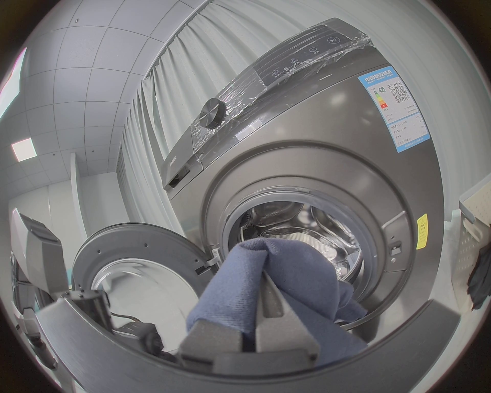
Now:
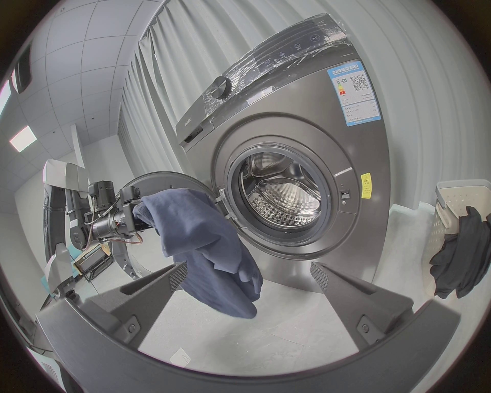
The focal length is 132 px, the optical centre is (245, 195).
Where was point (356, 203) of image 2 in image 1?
[407, 256]
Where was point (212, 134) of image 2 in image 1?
[202, 176]
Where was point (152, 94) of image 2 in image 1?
[150, 134]
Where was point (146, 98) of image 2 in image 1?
[144, 138]
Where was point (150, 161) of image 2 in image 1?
[146, 206]
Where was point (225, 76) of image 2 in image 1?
[218, 98]
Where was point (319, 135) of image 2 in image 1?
[359, 169]
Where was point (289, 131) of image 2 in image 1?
[313, 168]
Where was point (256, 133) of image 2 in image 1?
[262, 173]
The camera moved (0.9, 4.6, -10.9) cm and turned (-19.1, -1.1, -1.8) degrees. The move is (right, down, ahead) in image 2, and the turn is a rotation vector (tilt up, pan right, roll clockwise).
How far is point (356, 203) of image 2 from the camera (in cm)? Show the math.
Match in image 1: (407, 256)
Lens distortion: too large to triangulate
Estimated depth ≈ 23.6 cm
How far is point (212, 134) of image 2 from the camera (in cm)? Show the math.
Match in image 1: (202, 176)
Lens distortion: too large to triangulate
Estimated depth ≈ 36.7 cm
